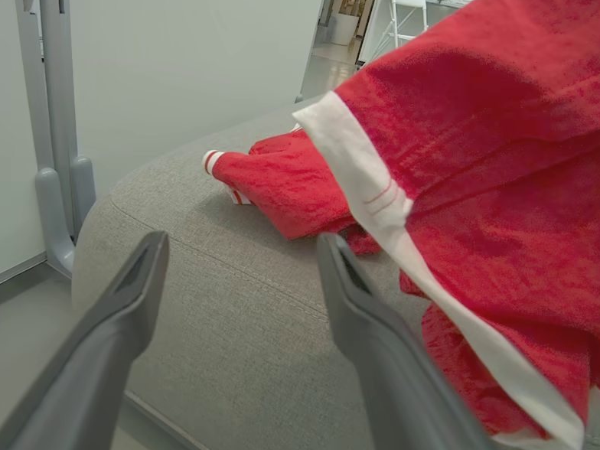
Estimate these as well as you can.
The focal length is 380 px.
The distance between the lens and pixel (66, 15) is 51.3 centimetres.
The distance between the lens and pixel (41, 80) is 51.4 centimetres.
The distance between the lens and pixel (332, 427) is 29.4 centimetres.
